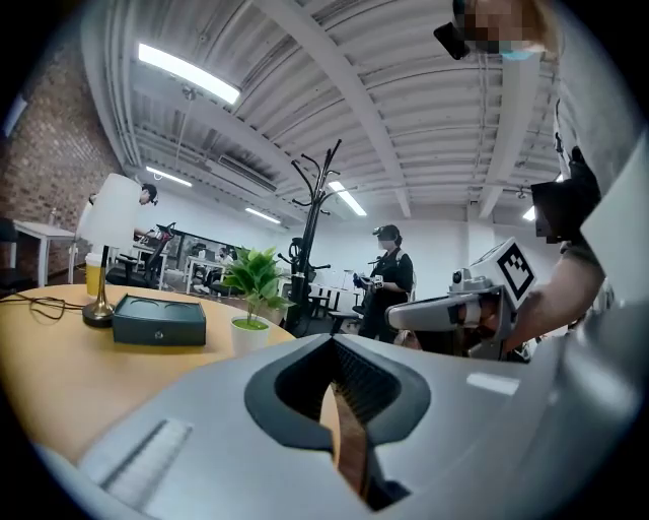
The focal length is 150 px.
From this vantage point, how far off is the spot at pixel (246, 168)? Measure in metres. 2.81m
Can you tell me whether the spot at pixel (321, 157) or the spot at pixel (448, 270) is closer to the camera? The spot at pixel (321, 157)
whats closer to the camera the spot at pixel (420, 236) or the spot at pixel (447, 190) The spot at pixel (447, 190)
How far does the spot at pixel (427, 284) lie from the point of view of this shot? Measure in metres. 3.21m
